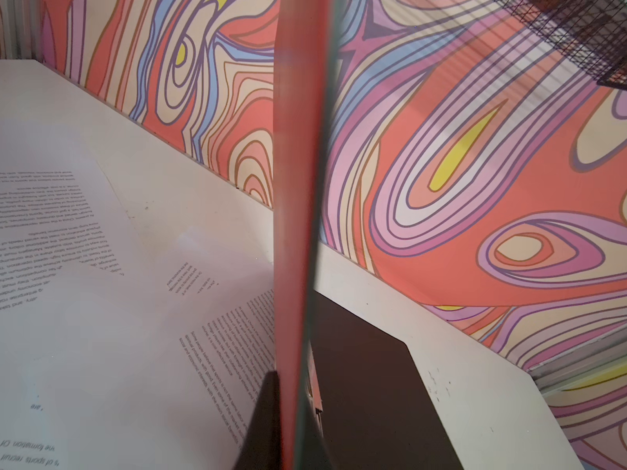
- depth diff the spot at 232,323 - the spot at 168,394: 3.1 inches
- lens-to-spot at 518,250 distance: 20.8 inches
- more distant: the spot at 469,229 or the spot at 406,57: the spot at 469,229
- less depth (the spot at 121,323 vs the spot at 385,65): the spot at 121,323
- Euclidean distance the spot at 385,65 to the spot at 518,250: 15.2 inches
- the spot at 168,394 / the spot at 406,57 distance: 19.3 inches
